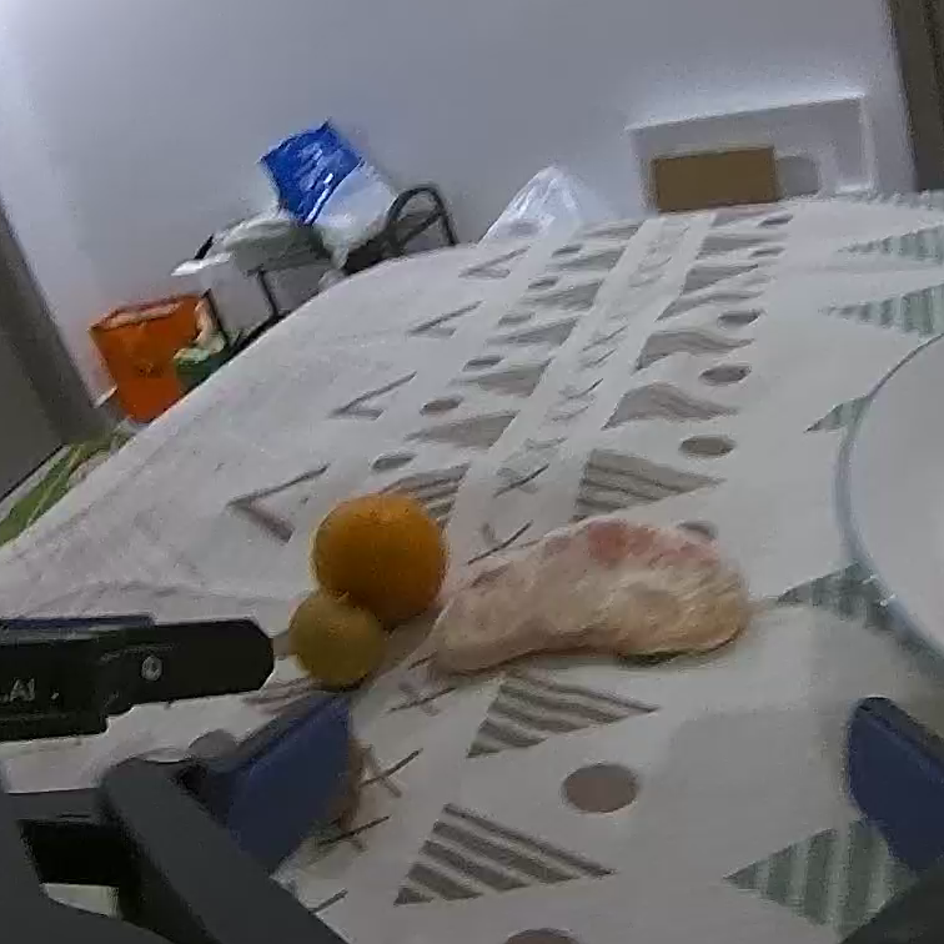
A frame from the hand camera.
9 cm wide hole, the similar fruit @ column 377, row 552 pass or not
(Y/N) Y
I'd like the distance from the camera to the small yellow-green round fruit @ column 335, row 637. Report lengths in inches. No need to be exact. Maybe 10 in.
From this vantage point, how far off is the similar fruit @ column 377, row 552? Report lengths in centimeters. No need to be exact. Somewhere near 27 cm.
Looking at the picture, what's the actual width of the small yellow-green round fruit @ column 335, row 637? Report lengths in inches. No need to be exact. 1 in
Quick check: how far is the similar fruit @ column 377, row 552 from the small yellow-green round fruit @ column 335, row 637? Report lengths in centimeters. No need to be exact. Looks like 3 cm.
